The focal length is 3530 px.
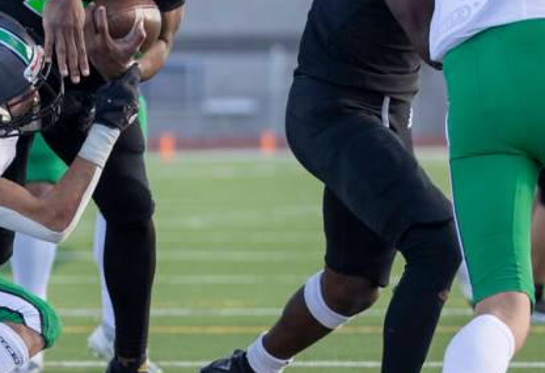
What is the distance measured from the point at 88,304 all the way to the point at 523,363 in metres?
5.25

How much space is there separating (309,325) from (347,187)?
1031mm

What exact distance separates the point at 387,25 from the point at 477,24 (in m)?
1.39

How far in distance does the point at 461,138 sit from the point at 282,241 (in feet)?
58.4

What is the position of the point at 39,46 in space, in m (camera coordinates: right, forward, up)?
(-0.63, 9.62, 0.38)

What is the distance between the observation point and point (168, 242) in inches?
1031

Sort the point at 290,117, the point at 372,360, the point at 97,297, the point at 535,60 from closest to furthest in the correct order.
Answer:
the point at 535,60 → the point at 290,117 → the point at 372,360 → the point at 97,297

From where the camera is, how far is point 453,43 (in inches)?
336

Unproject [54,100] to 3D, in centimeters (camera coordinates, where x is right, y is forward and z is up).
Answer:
(-60, 962, 24)

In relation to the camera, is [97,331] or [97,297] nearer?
[97,331]

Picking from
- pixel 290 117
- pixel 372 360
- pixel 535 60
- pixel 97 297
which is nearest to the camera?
pixel 535 60

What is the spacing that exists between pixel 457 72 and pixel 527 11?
260 millimetres

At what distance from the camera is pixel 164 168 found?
47923 millimetres

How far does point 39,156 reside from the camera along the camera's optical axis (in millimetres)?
13571

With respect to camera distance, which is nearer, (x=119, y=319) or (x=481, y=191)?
(x=481, y=191)

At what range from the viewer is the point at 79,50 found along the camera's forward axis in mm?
9435

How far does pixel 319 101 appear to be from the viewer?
9852 mm

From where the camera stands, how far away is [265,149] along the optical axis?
5932cm

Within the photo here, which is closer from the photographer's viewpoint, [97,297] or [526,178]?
[526,178]

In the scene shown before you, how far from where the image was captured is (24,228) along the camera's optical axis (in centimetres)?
928

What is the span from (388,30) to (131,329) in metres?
1.41

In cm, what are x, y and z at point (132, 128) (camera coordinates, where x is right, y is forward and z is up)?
(-43, 1081, 18)

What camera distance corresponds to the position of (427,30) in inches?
361
